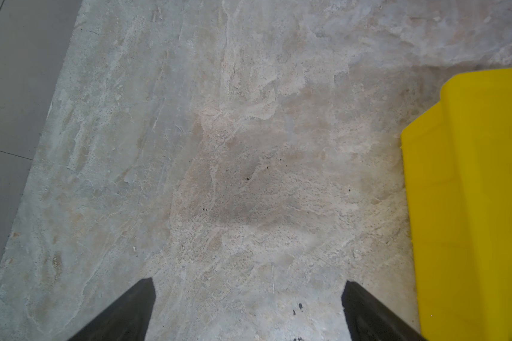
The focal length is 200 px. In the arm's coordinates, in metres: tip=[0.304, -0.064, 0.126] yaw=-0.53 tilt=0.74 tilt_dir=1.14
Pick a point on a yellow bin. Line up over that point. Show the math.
Yellow bin: at (475, 144)
Spot straight below the gripper: (263, 250)
Offset right in the image ≈ 0.152 m
Offset up in the image ≈ 0.073 m
Image right, in the arm's axes = (cos(yaw), sin(yaw)) = (cos(-0.53), sin(-0.53)) = (0.863, -0.506)
Image up, in the arm's axes = (-sin(yaw), cos(yaw)) = (0.506, 0.863)
Move = offset right · image right + offset up · image up = 0.152 · (0.863, -0.506) + 0.073 · (0.506, 0.863) = (0.168, -0.014) m
Goal = tip + move = (0.304, -0.064) + (0.168, -0.014) = (0.472, -0.078) m
Length of the move = √(0.168² + (-0.014)²) = 0.169 m
Already lined up (within 0.02 m)? 0.169 ≥ 0.02, so no
